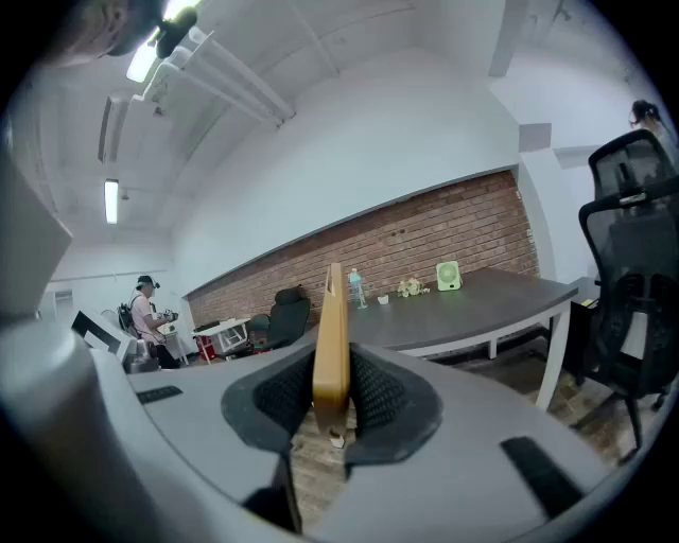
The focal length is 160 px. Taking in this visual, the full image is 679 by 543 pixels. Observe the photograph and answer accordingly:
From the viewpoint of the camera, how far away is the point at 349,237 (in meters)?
1.377

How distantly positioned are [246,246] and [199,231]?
144.1cm

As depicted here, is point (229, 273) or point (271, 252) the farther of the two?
point (229, 273)

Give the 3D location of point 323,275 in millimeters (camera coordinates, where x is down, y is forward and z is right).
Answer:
(67, 1512, -143)

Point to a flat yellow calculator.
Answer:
(332, 328)

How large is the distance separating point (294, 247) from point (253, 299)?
3.232 ft

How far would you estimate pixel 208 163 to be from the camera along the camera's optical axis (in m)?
1.847

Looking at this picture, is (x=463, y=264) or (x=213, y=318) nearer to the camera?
(x=463, y=264)

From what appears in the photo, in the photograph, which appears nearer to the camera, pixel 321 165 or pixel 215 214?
pixel 321 165

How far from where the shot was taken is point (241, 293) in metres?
2.049

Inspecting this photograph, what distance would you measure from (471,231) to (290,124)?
2030 mm

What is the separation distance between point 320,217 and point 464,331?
48.36 inches

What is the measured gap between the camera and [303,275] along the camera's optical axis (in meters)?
1.595

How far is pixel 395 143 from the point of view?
1.016 meters

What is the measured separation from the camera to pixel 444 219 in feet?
3.510

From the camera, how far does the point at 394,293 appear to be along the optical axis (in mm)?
1214

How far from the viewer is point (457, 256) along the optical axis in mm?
1053

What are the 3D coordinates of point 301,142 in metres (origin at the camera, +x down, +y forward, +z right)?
(-1.235, 1.316, -0.355)
